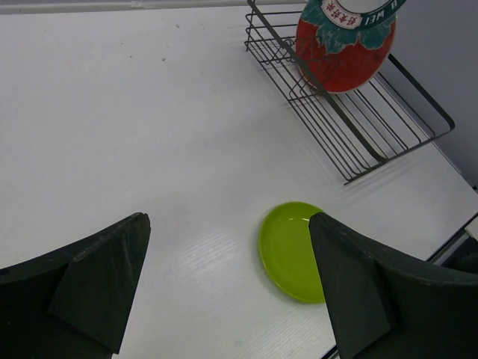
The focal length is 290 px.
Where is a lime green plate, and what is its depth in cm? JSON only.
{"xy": [286, 250], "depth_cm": 42.8}
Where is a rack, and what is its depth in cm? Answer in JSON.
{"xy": [367, 126], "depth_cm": 63.7}
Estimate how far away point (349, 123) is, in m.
0.465
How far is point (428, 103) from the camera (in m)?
0.717
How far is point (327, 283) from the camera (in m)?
0.121
